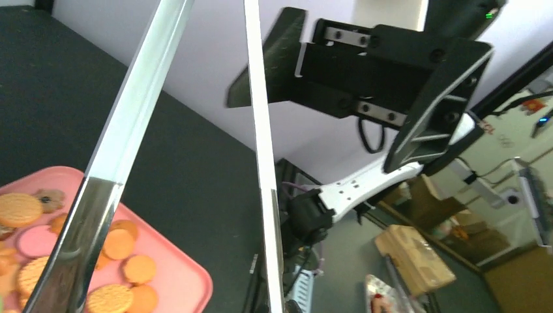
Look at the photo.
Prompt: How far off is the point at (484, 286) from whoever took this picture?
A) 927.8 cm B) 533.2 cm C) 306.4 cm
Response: C

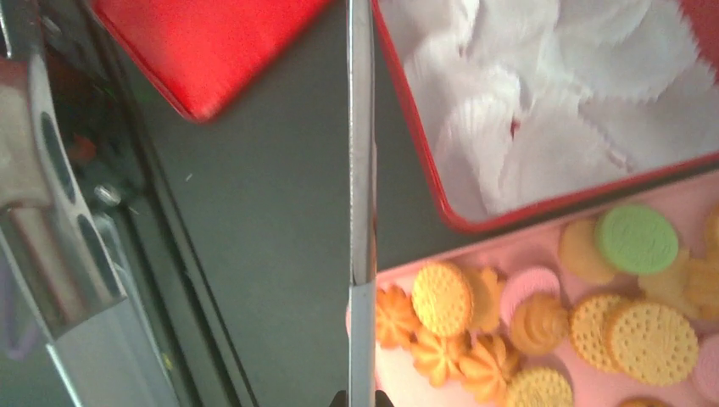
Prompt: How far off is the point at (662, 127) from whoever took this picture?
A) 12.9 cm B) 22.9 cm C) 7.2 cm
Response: B

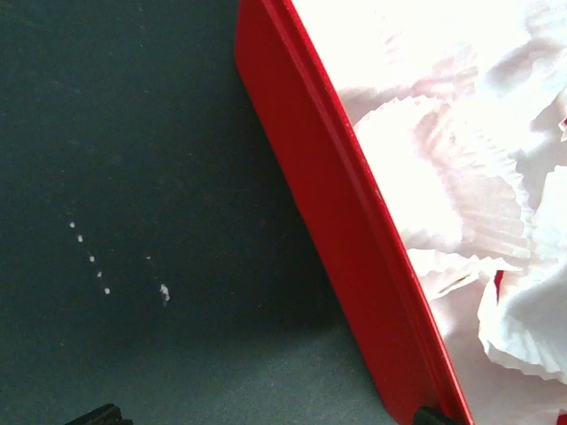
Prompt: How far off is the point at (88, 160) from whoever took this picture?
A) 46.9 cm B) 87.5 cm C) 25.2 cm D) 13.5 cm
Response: D

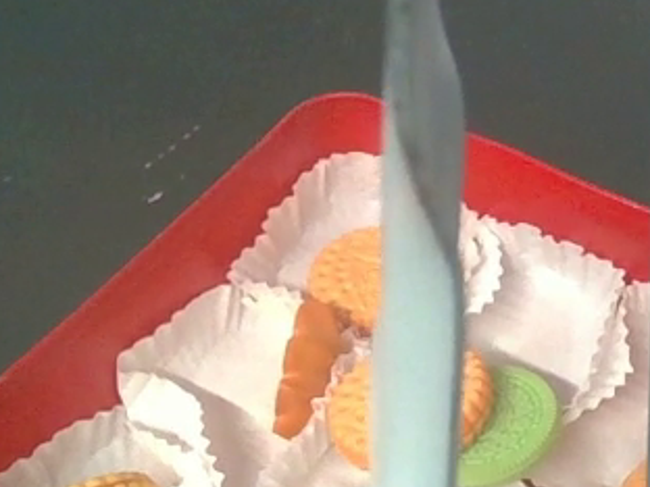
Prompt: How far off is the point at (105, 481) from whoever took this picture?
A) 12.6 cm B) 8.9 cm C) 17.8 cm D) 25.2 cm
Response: D

